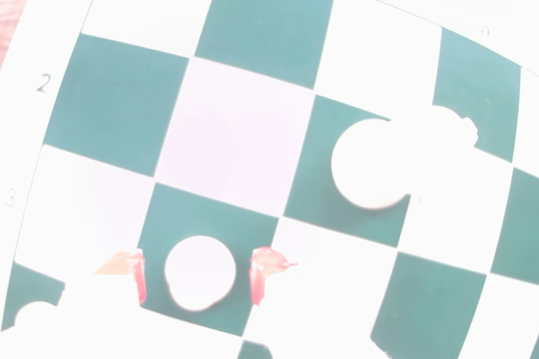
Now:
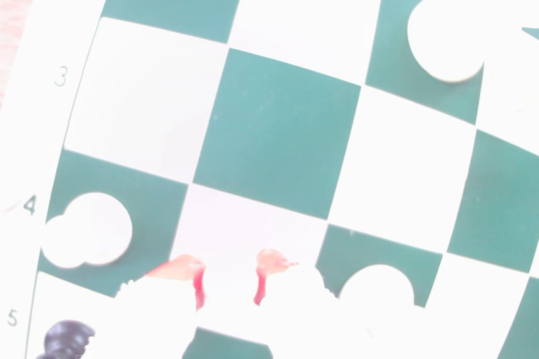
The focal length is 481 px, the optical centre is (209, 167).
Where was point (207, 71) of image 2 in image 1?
[135, 203]
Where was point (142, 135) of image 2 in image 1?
[79, 257]
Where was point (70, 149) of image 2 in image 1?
[20, 263]
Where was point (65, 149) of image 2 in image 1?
[15, 263]
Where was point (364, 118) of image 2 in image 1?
[280, 248]
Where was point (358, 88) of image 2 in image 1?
[276, 219]
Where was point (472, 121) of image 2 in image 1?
[394, 244]
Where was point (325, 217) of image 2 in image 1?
[240, 335]
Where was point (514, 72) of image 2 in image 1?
[447, 189]
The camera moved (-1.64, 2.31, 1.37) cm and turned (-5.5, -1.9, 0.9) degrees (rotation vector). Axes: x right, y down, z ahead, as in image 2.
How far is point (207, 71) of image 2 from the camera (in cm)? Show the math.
In image 1: (135, 203)
Lens distortion: small
Without the rotation = (135, 203) rotated by (5.5, 1.9, -0.9) degrees = (152, 158)
Disparity in y = 158 - 71 = 87 px
Pixels from centre = 158 - 167 = -9 px
Depth = (focal length * move down - pixels from centre * move ahead) / disparity = (481 * 2.31 - (-9) * 1.37) / 87 = (1111.11 - (-12.33)) / 87 = 1123.44 / 87 = 12.9 cm
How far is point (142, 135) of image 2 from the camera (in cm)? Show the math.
In image 1: (79, 257)
Lens distortion: too large to triangulate
Depth by eye ≈ 12.7 cm
